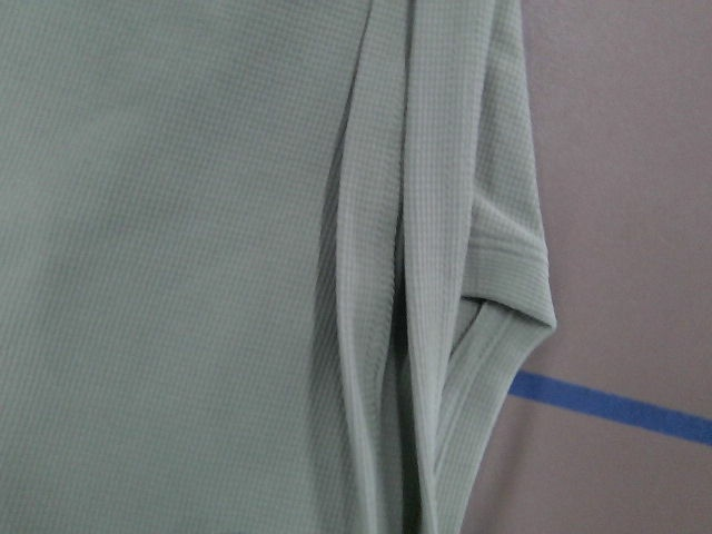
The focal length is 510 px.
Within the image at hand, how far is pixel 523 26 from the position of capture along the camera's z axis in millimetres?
190

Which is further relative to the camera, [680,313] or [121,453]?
[680,313]

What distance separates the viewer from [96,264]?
0.168m

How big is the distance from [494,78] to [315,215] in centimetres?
8.3

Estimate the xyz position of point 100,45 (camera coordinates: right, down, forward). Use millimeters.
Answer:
(-85, -73, 170)

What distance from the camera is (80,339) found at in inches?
6.57

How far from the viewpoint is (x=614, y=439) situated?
19.3 cm

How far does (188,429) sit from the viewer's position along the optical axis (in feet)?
0.557

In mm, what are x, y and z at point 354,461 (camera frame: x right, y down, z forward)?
(-1, 66, 175)

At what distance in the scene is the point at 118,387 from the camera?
0.168 metres

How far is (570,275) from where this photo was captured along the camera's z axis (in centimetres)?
19.2

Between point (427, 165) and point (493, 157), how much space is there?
0.026 meters

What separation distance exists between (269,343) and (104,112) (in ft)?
0.308

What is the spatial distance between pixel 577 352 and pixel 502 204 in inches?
2.45

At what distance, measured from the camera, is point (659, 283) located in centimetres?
19.6

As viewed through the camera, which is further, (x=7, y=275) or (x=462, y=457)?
(x=462, y=457)

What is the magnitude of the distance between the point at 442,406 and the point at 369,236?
0.066 meters

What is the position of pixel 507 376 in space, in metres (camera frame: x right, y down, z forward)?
(0.055, 0.040, 0.187)

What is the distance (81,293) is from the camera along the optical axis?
0.548ft

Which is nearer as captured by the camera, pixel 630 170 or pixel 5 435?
pixel 5 435

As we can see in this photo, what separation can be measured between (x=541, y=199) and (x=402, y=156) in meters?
0.055
